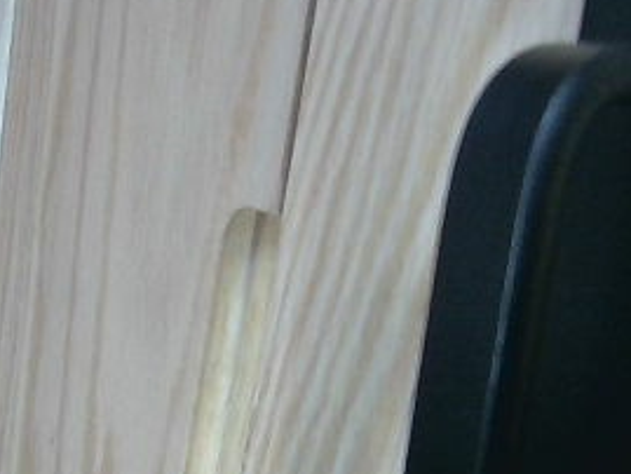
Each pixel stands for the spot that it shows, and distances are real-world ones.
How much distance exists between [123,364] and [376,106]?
0.101 meters

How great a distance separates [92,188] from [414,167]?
11.5cm

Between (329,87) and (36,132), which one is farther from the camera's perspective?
(36,132)

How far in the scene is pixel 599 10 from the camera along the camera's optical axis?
0.168 metres

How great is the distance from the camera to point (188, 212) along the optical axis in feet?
0.797

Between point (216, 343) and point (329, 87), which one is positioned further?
point (216, 343)

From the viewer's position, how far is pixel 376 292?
0.647 ft

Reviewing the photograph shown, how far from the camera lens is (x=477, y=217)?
0.466ft

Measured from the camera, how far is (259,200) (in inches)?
8.78

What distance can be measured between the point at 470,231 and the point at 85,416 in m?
0.163

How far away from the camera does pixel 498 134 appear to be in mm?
142

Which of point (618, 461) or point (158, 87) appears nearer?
point (618, 461)

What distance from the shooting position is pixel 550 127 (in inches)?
5.42

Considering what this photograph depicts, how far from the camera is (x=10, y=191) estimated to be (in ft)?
1.057

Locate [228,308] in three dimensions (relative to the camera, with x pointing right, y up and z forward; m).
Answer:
(-0.018, -0.015, 0.232)

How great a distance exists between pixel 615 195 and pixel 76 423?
177mm

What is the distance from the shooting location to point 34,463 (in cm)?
30.2

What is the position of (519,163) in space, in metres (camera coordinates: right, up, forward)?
(0.024, 0.009, 0.138)

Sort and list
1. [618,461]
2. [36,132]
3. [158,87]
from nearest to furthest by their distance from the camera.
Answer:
[618,461] → [158,87] → [36,132]

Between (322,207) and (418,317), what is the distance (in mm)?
31

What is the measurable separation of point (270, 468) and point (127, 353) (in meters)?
0.061

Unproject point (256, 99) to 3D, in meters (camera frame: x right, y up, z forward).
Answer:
(-0.012, 0.028, 0.225)

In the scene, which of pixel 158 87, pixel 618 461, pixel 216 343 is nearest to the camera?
pixel 618 461
